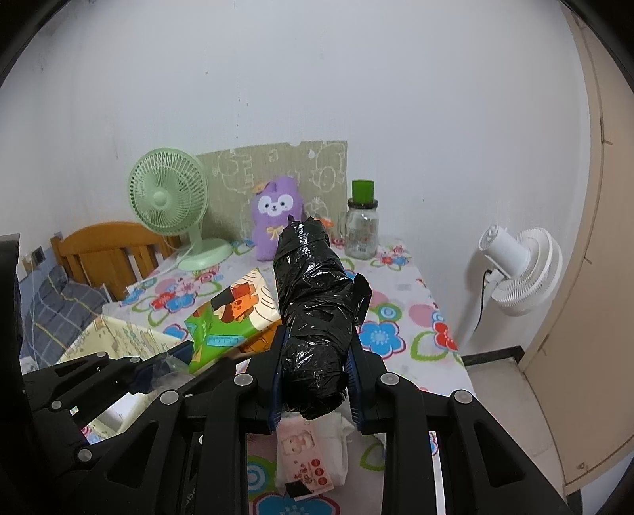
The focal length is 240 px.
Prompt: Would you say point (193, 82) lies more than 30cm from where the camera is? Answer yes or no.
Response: Yes

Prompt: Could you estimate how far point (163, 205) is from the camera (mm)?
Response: Around 446mm

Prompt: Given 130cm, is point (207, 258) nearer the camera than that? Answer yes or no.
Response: Yes

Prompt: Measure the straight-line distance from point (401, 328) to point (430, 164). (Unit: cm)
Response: Around 48.4cm

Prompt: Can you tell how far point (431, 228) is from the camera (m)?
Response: Around 0.680m

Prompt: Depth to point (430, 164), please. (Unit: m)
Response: Around 0.586m

